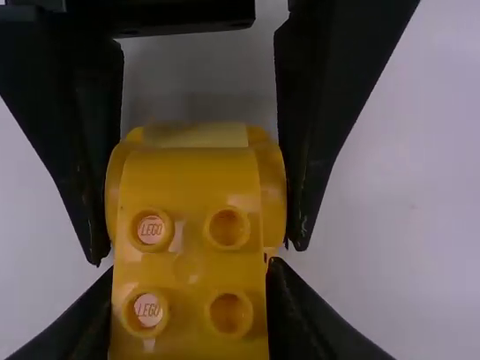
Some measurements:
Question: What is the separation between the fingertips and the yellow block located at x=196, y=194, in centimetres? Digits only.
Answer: 3.1

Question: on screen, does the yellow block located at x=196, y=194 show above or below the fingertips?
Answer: above

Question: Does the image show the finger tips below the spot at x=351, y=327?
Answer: no

